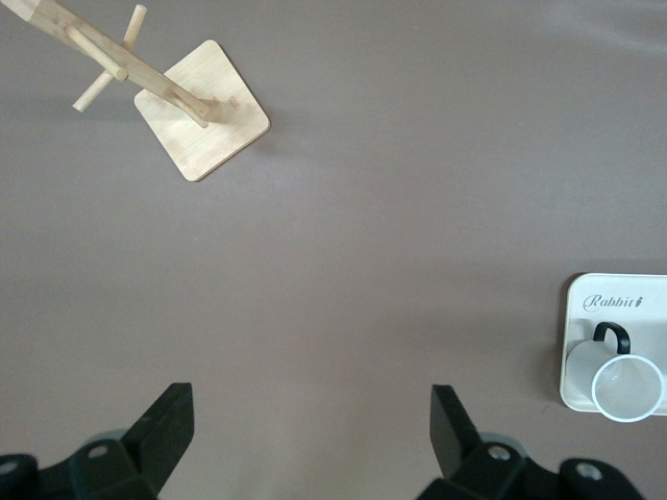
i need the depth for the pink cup Not in view
Find the cup. Give the pixel, then the depth in millimetres. (626, 382), 584 millimetres
Where in the image can you see the tray? (583, 317)
